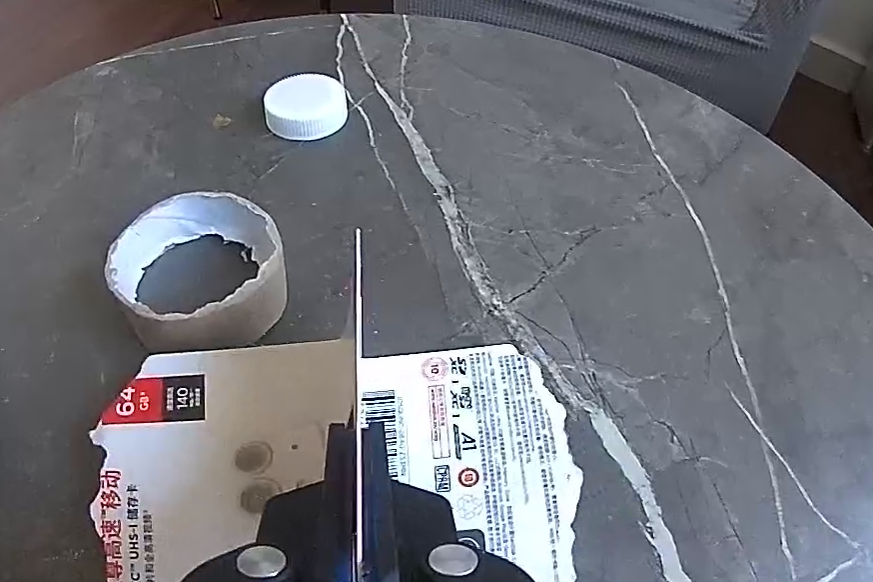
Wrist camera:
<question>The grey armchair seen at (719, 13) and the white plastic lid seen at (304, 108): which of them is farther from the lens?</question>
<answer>Farther: the grey armchair</answer>
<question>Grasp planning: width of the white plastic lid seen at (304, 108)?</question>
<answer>I'd estimate 3.0 cm.</answer>
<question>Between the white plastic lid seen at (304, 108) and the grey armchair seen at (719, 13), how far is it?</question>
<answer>Around 80.6 cm, point to point.</answer>
